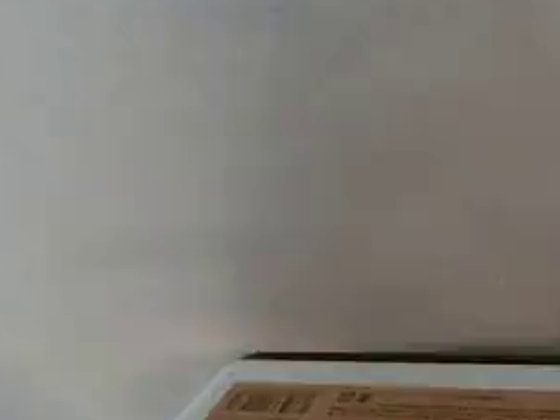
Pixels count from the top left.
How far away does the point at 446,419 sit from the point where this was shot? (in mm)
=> 204 millimeters
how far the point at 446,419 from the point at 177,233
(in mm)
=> 117 millimeters
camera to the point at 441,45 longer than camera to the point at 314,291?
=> no
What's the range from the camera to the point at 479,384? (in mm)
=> 217 millimeters
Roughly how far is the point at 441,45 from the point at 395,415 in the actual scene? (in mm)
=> 109 millimeters
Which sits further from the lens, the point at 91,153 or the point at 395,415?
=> the point at 91,153
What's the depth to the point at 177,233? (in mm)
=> 264 millimeters
